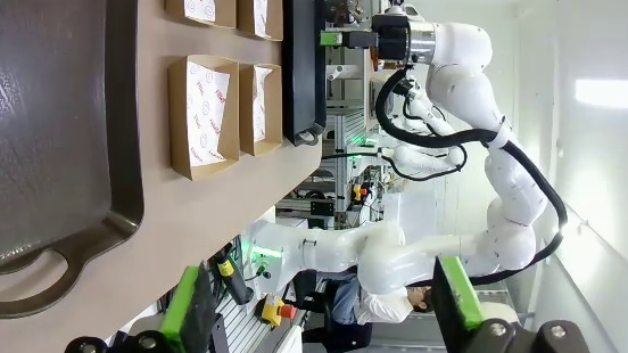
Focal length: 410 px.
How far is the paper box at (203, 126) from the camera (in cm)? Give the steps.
Actual size: about 15.8 cm
Endpoints: (203, 55), (204, 176)
Size in pixels = sqrt((204 - 203)^2 + (176 - 55)^2) = 121 px
Distance from the camera = focal length * actual size / size in pixels = 410 * 15.8 / 121 = 53.5 cm
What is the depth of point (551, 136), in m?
3.798
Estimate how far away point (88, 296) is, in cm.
31.8
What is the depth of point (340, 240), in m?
1.038
